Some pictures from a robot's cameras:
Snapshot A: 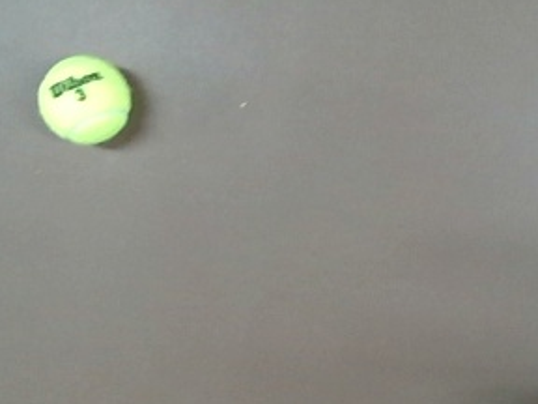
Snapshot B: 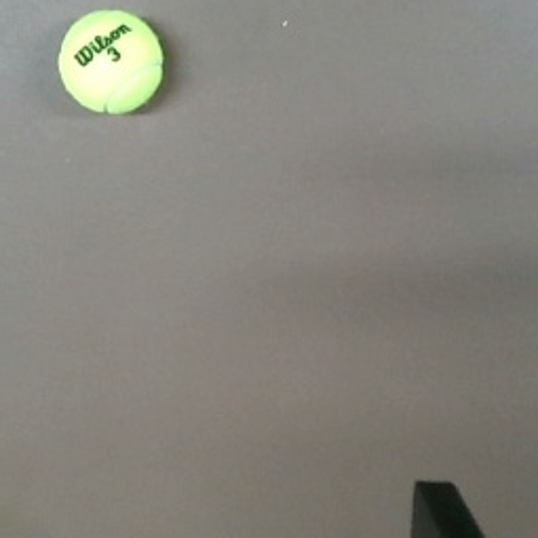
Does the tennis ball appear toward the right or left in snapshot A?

left

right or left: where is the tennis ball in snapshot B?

left

